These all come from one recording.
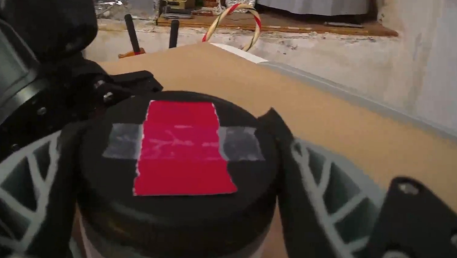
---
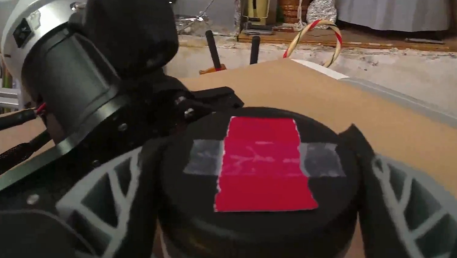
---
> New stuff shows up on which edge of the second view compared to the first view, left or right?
left
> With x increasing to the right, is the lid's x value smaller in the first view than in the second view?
yes
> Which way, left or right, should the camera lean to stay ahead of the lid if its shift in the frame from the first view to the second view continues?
right
